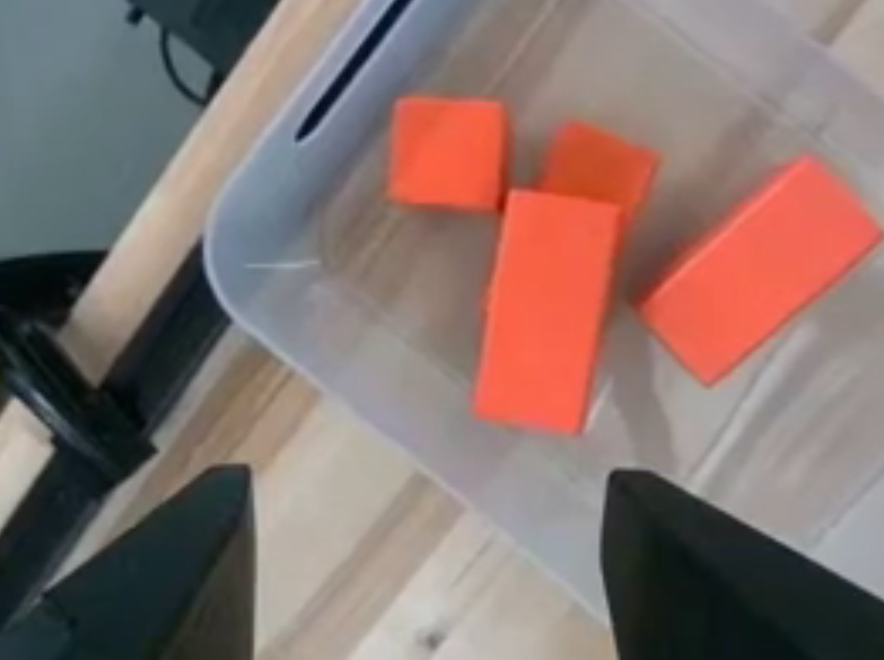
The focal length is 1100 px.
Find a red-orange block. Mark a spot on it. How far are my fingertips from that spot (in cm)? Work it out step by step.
Where the fingertips would meet: at (461, 526), depth: about 11.0 cm
Red-orange block: at (801, 235), depth: about 28.4 cm
Forward = object depth - fingertip depth = 28.4 - 11.0 = 17.4 cm
Right of the fingertips: about 10.5 cm
Down from the fingertips: about -4.5 cm
Straight-line distance = sqrt(forward^2 + right^2 + down^2) = sqrt(17.4^2 + 10.5^2 + (-4.5)^2) = 20.8 cm
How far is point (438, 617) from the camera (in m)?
0.345
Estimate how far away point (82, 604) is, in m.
0.076
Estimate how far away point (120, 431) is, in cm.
33.8
